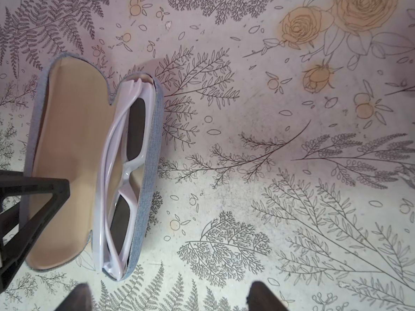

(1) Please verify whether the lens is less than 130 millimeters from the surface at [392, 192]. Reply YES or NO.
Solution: NO
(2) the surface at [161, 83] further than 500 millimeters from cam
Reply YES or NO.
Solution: NO
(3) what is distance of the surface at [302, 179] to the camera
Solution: 208 millimeters
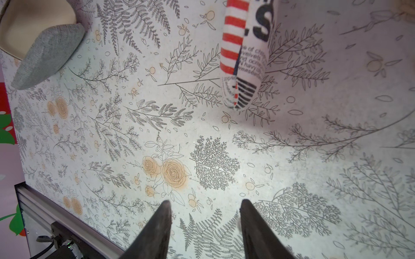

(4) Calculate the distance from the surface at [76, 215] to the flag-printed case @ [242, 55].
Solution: 415 millimeters
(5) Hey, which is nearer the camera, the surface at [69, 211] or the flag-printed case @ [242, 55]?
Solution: the flag-printed case @ [242, 55]
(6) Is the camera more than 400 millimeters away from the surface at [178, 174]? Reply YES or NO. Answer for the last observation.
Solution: NO
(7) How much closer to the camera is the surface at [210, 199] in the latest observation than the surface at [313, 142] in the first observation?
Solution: 33 millimeters
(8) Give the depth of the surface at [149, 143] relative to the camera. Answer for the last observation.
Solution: 192 millimeters
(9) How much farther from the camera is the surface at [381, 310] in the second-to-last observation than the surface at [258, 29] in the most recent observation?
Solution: 113 millimeters
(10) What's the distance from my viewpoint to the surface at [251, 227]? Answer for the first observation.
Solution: 206 millimeters
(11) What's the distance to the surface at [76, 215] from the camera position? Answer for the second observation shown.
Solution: 300 millimeters
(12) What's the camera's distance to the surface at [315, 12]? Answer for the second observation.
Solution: 119 millimeters
